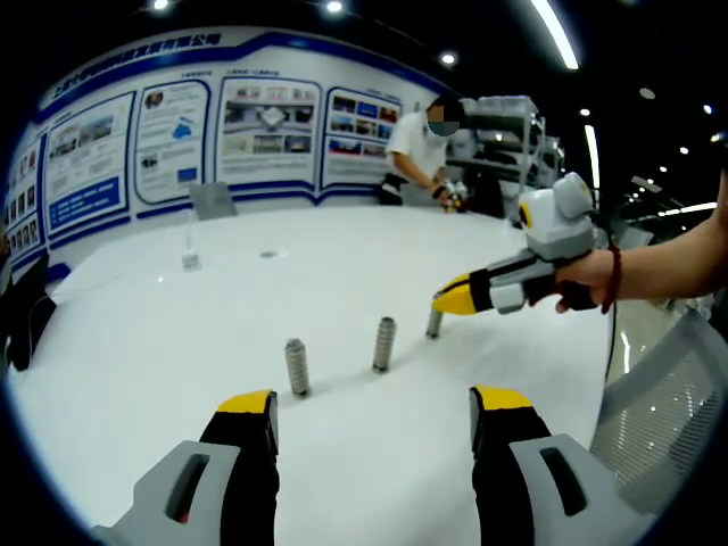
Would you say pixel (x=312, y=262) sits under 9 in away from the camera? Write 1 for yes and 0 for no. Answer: 0
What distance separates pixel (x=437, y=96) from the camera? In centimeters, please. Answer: 256.7 cm, roughly.
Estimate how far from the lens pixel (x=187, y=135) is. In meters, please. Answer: I'd say 1.295 m.
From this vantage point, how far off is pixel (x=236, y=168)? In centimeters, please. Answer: About 170.9 cm.
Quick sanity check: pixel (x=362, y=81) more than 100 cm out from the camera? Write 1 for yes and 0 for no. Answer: 1
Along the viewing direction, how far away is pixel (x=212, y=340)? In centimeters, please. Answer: Its depth is about 22.9 cm.
